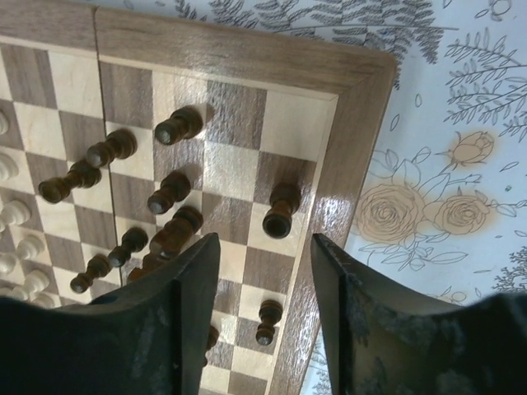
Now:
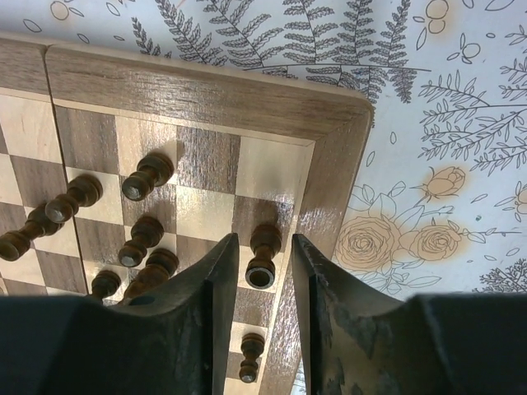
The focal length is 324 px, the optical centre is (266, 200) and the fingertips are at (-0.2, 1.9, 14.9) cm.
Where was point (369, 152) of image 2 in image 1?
[393, 115]
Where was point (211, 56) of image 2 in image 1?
[242, 19]
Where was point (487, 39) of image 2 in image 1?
out of view
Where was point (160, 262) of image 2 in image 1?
[186, 217]
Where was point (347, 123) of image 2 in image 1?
[370, 76]
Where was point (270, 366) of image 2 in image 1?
[287, 338]
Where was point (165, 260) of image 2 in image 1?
[191, 216]
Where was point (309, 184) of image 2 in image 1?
[331, 140]
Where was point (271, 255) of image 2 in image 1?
[289, 209]
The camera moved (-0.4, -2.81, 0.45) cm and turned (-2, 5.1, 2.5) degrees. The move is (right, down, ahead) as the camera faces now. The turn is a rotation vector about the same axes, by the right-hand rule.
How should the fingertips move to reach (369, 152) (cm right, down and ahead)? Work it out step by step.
Same point in image 1: (393, 115)
Lens distortion: small
Without the rotation = (393, 115) rotated by (2, -5.1, -2.5) degrees = (358, 101)
Disparity in y = 101 - 152 = -51 px
Pixels from centre = 101 - 200 = -99 px
Depth = (focal length * move down - pixels from centre * move ahead) / disparity = (324 * (-2.81) - (-99) * 0.45) / (-51) = (-910.44 - (-44.55)) / (-51) = -865.89 / (-51) = 17.0 cm
Right of the camera = (x - centre x) * depth / focal length = (369 - 266) * 17.0 / 324 = 5.4 cm
Down from the camera = (y - centre y) * depth / focal length = (152 - 200) * 17.0 / 324 = -2.5 cm
Offset = (right, down, depth) - fingertips = (5.4, -2.5, 17.0) - (-0.2, 1.9, 14.9) = (5.6, -4.4, 2.1) cm
If I closed now, would that point be between the fingertips? no
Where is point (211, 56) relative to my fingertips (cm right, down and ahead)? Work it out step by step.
Same point in image 1: (242, 19)
Lens distortion: small
Without the rotation = (242, 19) rotated by (2, -5.1, -2.5) degrees = (204, 3)
Disparity in y = 3 - 56 = -53 px
Pixels from centre = 3 - 200 = -197 px
Depth = (focal length * move down - pixels from centre * move ahead) / disparity = (324 * (-2.81) - (-197) * 0.45) / (-53) = (-910.44 - (-88.65)) / (-53) = -821.79 / (-53) = 15.5 cm
Right of the camera = (x - centre x) * depth / focal length = (211 - 266) * 15.5 / 324 = -2.6 cm
Down from the camera = (y - centre y) * depth / focal length = (56 - 200) * 15.5 / 324 = -6.9 cm
Offset = (right, down, depth) - fingertips = (-2.6, -6.9, 15.5) - (-0.2, 1.9, 14.9) = (-2.4, -8.8, 0.6) cm
If I closed now, would that point be between the fingertips? no
